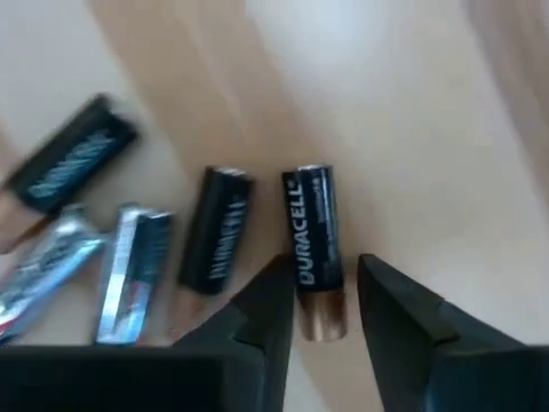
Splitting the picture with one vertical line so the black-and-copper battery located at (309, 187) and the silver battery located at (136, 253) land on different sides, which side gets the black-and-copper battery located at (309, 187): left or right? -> right
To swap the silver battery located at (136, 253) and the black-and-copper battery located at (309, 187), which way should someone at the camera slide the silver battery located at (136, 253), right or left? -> right
